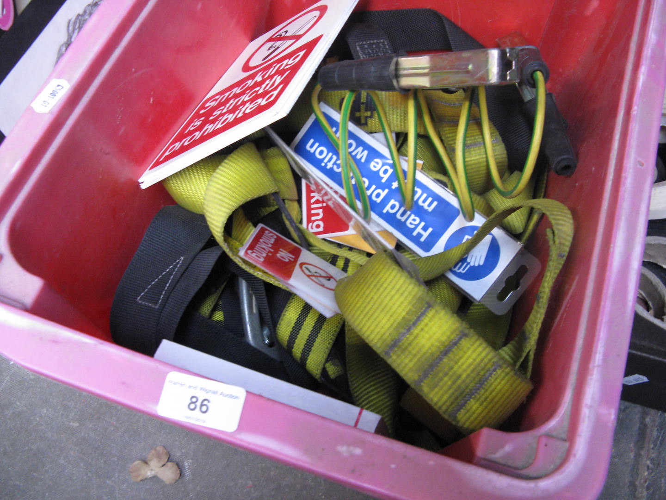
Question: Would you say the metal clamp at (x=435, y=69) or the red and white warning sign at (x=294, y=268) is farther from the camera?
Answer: The red and white warning sign.

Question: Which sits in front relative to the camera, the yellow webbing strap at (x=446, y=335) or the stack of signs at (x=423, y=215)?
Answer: The yellow webbing strap.

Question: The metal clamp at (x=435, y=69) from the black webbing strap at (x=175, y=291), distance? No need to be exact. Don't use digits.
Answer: Twenty-nine centimetres.

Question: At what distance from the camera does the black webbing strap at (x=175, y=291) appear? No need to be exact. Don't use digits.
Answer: Fifty-three centimetres.

